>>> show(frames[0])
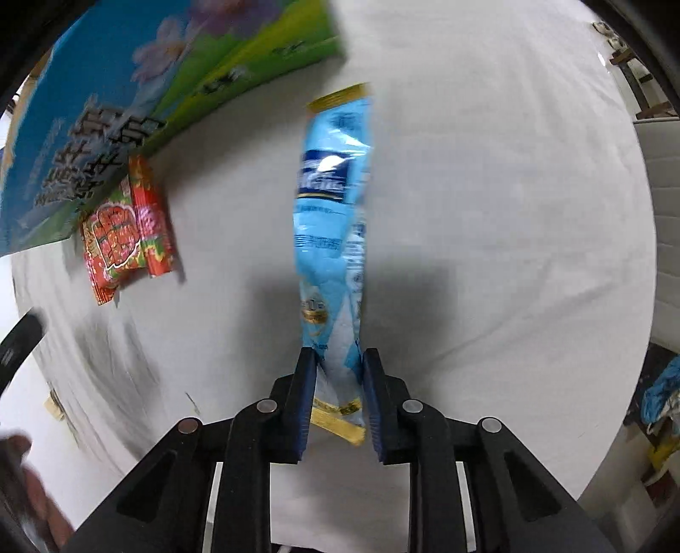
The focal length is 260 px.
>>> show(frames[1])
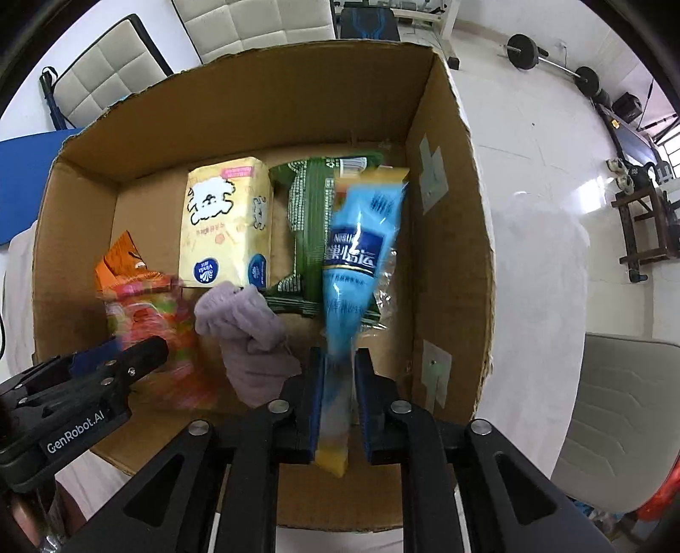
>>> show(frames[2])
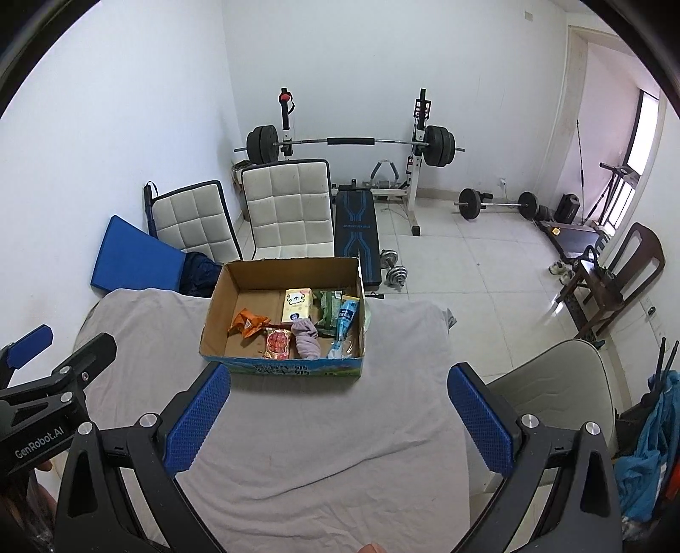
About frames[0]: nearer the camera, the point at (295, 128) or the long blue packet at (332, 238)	the long blue packet at (332, 238)
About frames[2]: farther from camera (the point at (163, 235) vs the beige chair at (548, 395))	the point at (163, 235)
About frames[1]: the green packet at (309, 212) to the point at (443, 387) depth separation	22 mm
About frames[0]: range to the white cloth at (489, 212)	115 mm
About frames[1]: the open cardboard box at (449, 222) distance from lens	117 mm
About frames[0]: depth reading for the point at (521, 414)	134 mm
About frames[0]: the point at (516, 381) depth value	131 mm
